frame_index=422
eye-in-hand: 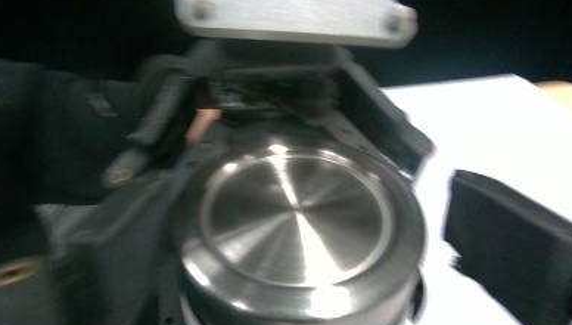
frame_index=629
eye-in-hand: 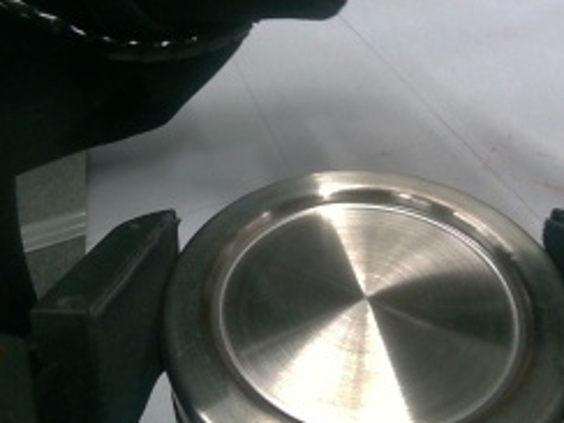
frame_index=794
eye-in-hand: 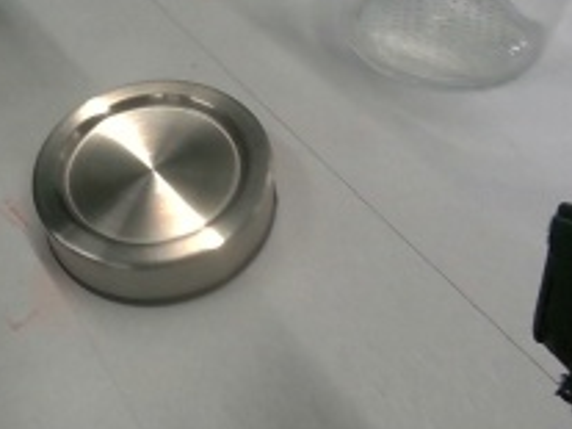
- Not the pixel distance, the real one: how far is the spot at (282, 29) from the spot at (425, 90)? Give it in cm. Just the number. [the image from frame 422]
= 51.6
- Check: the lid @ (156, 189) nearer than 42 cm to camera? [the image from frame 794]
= Yes.
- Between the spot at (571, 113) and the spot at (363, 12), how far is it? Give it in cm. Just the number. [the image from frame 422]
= 53.5
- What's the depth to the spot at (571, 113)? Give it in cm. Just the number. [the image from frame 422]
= 45.0
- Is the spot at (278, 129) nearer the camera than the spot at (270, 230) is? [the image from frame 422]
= No.
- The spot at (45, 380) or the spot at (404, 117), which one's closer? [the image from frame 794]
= spot at (45, 380)
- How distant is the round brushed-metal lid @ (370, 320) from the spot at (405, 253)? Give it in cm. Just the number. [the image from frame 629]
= 1.5
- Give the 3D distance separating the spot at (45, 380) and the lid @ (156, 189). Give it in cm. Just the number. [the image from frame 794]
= 6.0
